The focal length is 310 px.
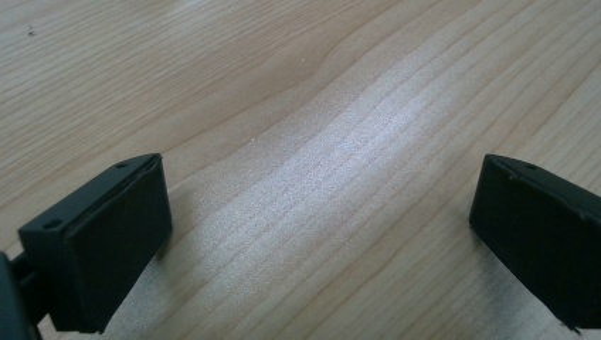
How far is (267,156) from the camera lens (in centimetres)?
10.6

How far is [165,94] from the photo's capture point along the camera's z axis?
11.5 centimetres

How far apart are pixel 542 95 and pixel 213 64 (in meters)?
0.128

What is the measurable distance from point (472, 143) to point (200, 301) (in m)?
0.104

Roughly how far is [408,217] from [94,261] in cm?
8.4

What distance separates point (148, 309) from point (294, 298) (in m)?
0.042

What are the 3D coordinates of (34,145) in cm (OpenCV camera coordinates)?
(-9.3, -0.9, 10.6)

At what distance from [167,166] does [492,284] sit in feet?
0.358

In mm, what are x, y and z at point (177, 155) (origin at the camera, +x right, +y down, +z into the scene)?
(-42, -5, 106)

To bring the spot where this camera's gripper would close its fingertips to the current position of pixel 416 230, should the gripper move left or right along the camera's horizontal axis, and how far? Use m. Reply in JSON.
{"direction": "right", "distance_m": 0.027}

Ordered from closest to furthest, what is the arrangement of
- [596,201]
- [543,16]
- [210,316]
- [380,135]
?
[596,201] < [210,316] < [380,135] < [543,16]

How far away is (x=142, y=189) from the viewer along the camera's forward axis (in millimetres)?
71

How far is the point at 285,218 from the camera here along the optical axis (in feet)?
0.321

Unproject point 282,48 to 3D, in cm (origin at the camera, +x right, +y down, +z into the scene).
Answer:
(-0.7, -4.9, 12.4)

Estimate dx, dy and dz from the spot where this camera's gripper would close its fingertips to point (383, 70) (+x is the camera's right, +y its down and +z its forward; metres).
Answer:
(0.023, -0.041, 0.009)

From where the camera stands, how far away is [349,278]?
0.299ft

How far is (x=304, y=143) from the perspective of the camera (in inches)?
4.25

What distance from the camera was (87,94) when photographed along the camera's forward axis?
11.5 cm

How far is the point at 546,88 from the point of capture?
0.389 feet

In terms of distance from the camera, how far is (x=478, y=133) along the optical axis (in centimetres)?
11.0

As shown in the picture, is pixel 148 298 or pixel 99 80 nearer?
pixel 148 298

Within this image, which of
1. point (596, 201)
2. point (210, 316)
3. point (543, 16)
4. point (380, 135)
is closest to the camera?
point (596, 201)

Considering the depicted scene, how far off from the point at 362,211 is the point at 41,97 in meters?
0.124

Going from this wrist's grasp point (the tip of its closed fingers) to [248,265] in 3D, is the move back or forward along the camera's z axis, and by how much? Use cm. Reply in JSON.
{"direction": "back", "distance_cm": 1.9}

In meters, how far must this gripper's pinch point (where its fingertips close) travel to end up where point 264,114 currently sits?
0.032

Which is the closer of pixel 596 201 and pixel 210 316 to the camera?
pixel 596 201
